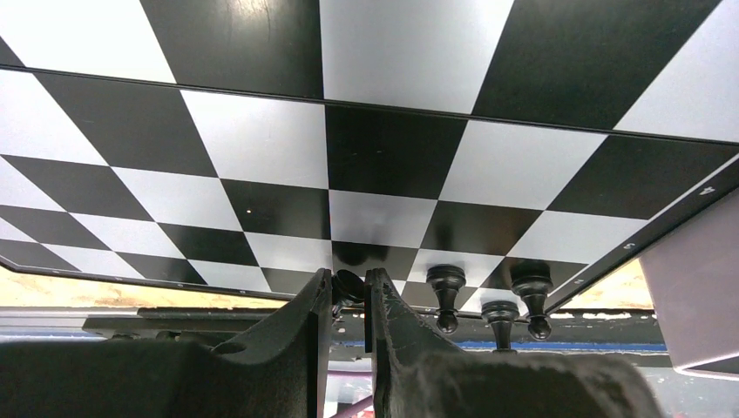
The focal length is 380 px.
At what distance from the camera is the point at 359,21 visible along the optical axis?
2.51 inches

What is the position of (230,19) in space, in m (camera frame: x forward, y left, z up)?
(0.065, 0.025, 0.034)

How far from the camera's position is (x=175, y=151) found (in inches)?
3.86

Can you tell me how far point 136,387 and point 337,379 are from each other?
429 mm

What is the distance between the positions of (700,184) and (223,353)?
117 mm

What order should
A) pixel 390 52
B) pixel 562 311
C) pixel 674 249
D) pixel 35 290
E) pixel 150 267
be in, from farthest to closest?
1. pixel 35 290
2. pixel 562 311
3. pixel 150 267
4. pixel 674 249
5. pixel 390 52

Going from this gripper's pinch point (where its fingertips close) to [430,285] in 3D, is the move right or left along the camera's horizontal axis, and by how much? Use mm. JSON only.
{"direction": "right", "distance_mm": 30}

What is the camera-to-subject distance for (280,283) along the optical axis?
176 mm

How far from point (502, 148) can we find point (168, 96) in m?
0.076

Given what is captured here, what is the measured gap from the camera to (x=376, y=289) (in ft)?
0.379

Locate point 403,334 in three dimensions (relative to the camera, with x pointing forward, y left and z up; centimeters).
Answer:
(8.1, -0.6, -2.6)

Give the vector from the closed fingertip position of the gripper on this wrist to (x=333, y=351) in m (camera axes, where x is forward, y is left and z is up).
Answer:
(0.185, 0.030, -0.099)

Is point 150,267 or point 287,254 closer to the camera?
point 287,254

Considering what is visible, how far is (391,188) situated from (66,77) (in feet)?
0.257

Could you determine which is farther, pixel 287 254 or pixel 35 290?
pixel 35 290

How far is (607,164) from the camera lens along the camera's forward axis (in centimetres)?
9.0

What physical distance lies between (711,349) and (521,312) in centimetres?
8.2

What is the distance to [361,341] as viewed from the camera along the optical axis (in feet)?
0.989

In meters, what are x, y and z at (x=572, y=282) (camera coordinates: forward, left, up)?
(0.152, -0.081, -0.029)

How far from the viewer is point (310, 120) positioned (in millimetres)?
85

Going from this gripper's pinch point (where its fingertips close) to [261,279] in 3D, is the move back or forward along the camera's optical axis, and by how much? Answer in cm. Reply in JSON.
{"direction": "forward", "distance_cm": 2.5}

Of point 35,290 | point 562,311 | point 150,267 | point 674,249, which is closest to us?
point 674,249

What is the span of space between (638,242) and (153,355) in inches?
5.42

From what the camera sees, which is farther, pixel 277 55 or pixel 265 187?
pixel 265 187

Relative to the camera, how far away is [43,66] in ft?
0.253

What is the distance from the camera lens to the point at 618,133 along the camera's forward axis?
8.1 centimetres

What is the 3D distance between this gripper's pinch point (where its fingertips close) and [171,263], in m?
0.084
